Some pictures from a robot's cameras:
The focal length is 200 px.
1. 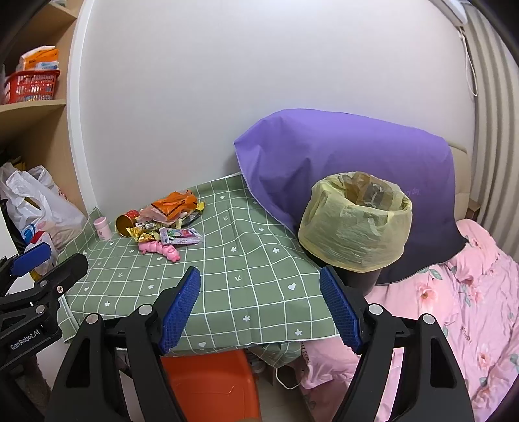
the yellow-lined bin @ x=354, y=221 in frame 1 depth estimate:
0.34 meters
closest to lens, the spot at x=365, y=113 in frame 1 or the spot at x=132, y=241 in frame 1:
the spot at x=132, y=241 in frame 1
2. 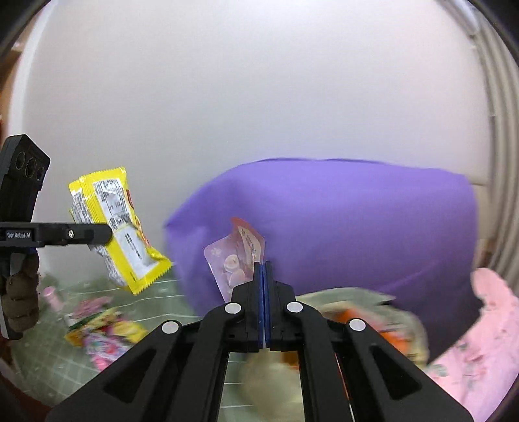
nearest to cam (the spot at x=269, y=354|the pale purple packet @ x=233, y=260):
the pale purple packet @ x=233, y=260
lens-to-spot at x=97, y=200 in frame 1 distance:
0.56 meters
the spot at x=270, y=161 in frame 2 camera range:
0.39 meters
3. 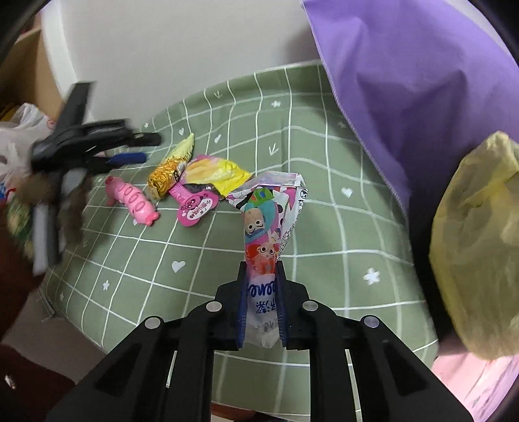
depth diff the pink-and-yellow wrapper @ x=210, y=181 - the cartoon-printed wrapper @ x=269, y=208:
0.13 meters
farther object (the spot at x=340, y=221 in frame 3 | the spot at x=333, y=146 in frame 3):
the spot at x=333, y=146 in frame 3
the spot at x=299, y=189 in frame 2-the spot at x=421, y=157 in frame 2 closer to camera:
the spot at x=299, y=189 in frame 2
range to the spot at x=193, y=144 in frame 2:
0.37 meters
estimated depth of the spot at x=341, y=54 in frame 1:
0.51 meters
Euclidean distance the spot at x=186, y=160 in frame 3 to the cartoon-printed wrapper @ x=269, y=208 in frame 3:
0.21 meters
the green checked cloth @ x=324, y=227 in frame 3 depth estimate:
0.18 meters
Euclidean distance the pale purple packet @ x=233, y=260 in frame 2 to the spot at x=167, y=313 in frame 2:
0.32 meters
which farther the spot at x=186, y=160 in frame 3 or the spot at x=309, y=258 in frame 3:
the spot at x=186, y=160 in frame 3
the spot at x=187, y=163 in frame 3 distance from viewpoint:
0.27 meters
